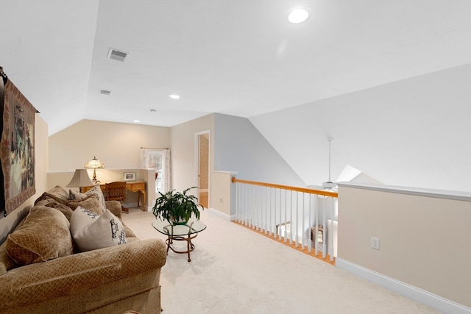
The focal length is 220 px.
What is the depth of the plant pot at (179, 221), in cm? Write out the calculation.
Edge pixels: (169, 220), (189, 220)
Real size ≈ 24.9 cm
Apparent size = 189 − 169 = 20 px
Distance from the camera = focal length × real size / apparent size = 220 × 24.9 / 20 = 273.9 cm
